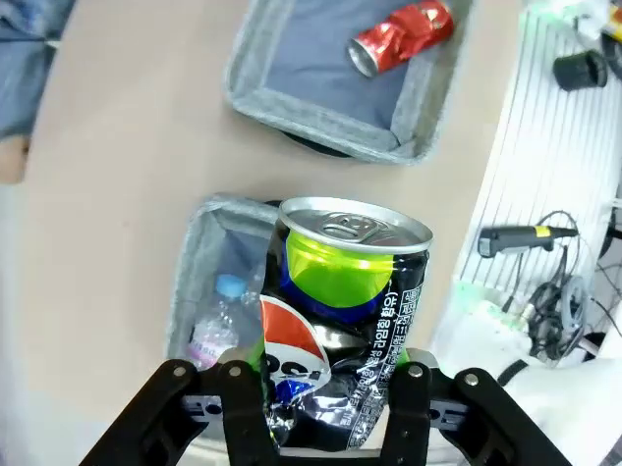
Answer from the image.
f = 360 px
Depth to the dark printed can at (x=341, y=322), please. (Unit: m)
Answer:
0.11 metres
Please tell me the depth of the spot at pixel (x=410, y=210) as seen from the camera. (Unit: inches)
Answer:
19 inches
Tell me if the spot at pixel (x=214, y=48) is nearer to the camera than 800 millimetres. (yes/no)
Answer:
yes
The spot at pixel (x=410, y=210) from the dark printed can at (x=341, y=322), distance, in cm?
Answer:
41 centimetres
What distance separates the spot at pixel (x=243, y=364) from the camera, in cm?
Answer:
11 centimetres
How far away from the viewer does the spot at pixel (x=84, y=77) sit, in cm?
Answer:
35 centimetres
